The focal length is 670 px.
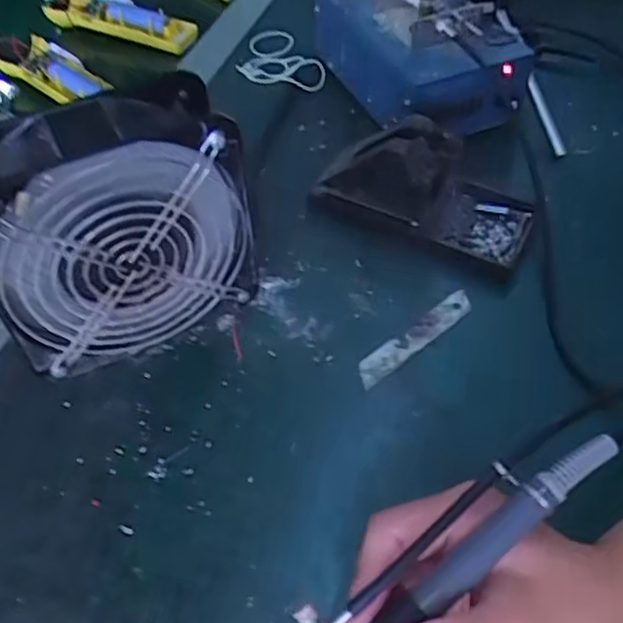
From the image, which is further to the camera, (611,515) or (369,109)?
(369,109)

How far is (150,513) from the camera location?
356 mm

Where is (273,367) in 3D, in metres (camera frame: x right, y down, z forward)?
(-0.023, 0.035, 0.417)

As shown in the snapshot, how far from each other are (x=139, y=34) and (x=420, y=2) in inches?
11.07

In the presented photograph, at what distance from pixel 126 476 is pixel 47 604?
0.073 metres

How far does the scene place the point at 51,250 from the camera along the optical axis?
0.337 m

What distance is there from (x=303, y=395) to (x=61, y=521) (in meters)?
0.151

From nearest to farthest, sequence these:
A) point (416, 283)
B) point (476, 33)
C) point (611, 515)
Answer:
1. point (611, 515)
2. point (416, 283)
3. point (476, 33)

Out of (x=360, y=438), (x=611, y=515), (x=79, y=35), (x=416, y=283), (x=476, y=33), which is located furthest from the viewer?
(x=79, y=35)

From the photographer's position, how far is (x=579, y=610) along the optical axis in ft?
0.821

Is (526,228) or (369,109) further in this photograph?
(369,109)

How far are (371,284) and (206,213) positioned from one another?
0.133 meters

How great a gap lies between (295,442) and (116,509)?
103 millimetres

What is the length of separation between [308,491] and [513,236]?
0.791 feet

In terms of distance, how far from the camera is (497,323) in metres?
0.434

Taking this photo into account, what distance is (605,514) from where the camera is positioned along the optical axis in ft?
1.027

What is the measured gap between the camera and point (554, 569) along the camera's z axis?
0.251m

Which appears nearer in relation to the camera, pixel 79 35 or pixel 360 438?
pixel 360 438

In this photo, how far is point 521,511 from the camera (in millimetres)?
248

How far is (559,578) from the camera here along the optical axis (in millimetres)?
251

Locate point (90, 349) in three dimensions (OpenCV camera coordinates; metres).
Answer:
(-0.132, 0.023, 0.398)

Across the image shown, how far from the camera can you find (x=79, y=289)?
365mm

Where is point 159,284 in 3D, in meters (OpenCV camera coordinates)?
(-0.089, -0.016, 0.388)
